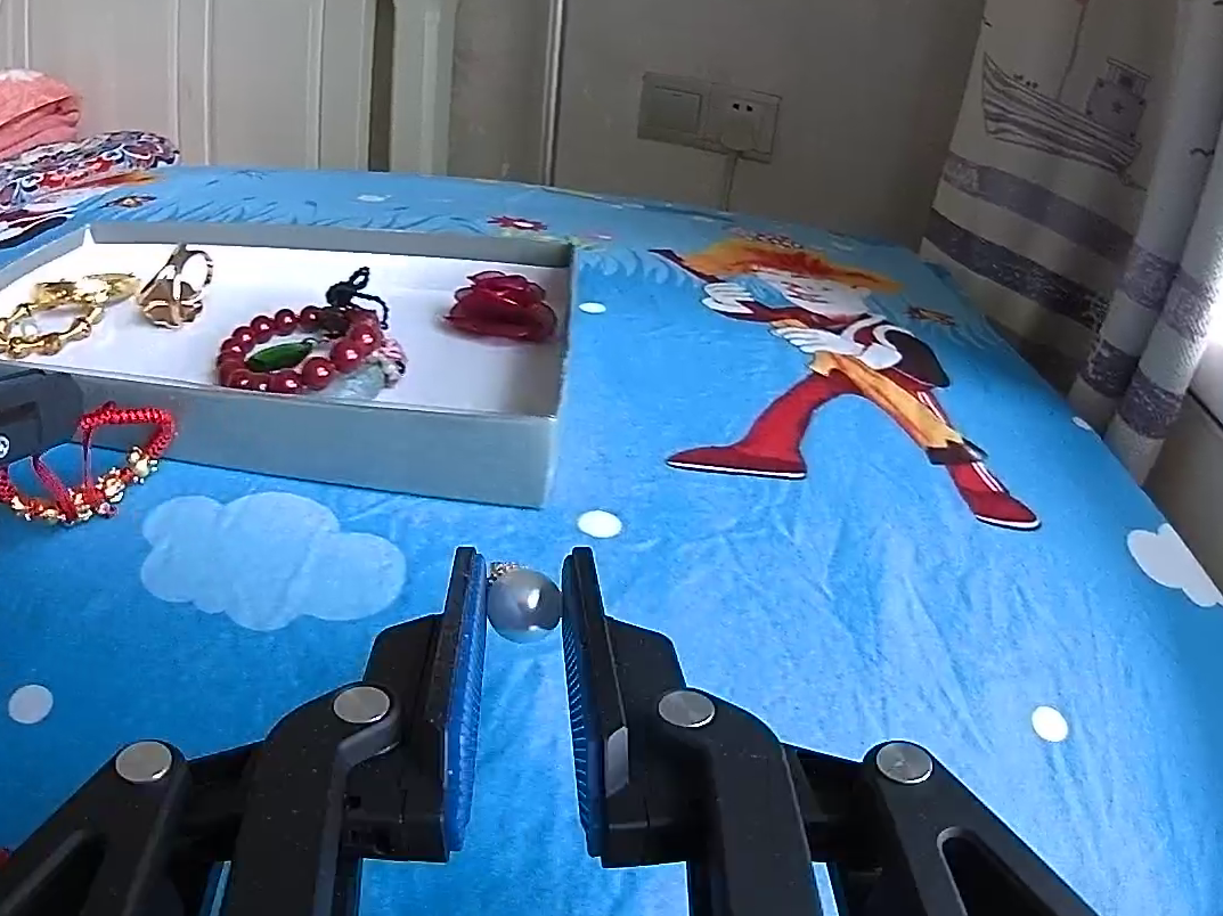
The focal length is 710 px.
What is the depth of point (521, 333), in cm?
30.2
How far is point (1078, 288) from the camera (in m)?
0.438
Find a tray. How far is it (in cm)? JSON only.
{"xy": [336, 447], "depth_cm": 20.7}
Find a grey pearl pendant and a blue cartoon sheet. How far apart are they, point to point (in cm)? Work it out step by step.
Grey pearl pendant: at (524, 606), depth ≈ 12.1 cm
Blue cartoon sheet: at (804, 618), depth ≈ 17.7 cm
Difference across the image ≈ 8.1 cm
Depth difference = 17.7 - 12.1 = 5.6 cm
Total distance = √(difference across the image² + depth difference²) = √(8.1² + 5.6²) = 9.8 cm
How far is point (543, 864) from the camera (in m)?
0.115
